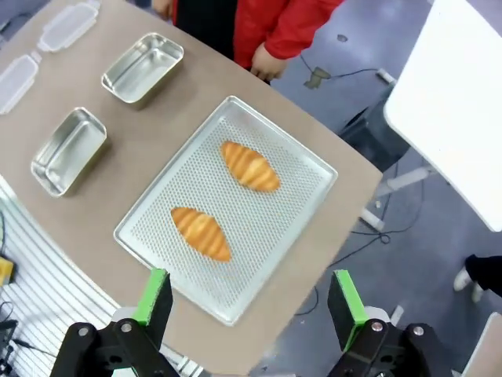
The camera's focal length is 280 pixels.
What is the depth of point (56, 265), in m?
0.632
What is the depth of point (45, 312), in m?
0.601
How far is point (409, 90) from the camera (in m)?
0.719
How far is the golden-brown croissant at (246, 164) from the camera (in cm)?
57.2
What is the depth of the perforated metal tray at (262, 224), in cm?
58.7
